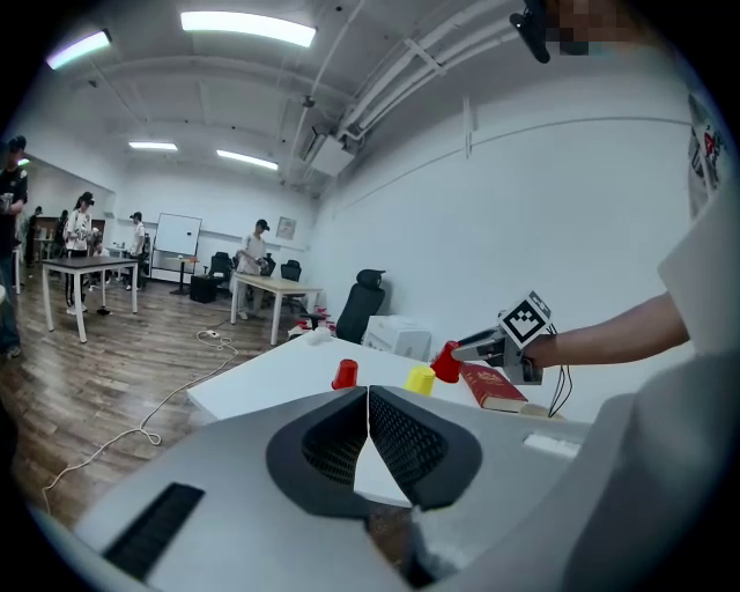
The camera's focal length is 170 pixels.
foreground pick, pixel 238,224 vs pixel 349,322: pixel 349,322
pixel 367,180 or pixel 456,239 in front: pixel 456,239
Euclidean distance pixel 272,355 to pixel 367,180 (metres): 2.52
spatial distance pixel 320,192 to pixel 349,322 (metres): 4.39
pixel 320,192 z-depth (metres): 4.33
